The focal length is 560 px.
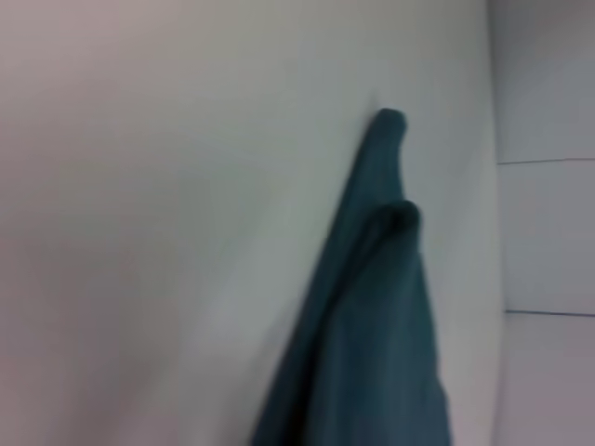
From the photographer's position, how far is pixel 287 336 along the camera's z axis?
0.225 metres

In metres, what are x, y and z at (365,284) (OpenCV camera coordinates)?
(0.036, 0.028, 0.275)

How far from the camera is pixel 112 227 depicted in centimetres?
13.6

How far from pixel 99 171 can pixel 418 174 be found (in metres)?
0.343

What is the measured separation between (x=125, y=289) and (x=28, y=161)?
0.041m

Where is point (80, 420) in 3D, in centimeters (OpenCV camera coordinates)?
(-4.7, 4.4, 12.8)

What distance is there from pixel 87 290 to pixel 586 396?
1.079 meters

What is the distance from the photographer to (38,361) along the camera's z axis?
11.7cm

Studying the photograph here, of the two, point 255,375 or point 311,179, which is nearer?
point 255,375

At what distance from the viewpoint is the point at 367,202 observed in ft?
0.990

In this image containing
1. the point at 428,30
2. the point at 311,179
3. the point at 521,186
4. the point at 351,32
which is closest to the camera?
the point at 311,179

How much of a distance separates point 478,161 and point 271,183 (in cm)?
60.6

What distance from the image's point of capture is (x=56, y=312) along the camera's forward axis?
0.121 m

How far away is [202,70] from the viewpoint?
170 millimetres

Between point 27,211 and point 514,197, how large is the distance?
0.997 meters

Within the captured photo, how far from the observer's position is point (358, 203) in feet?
0.954

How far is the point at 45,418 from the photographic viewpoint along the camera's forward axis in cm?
11.9

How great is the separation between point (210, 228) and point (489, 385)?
86.7 cm

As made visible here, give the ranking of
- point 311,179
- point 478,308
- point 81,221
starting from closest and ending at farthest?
point 81,221
point 311,179
point 478,308

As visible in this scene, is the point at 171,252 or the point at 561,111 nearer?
the point at 171,252

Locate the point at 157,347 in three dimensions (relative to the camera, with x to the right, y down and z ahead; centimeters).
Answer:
(-3.6, 3.2, 15.3)

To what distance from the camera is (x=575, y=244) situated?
40.37 inches

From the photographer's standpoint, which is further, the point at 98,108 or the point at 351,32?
the point at 351,32
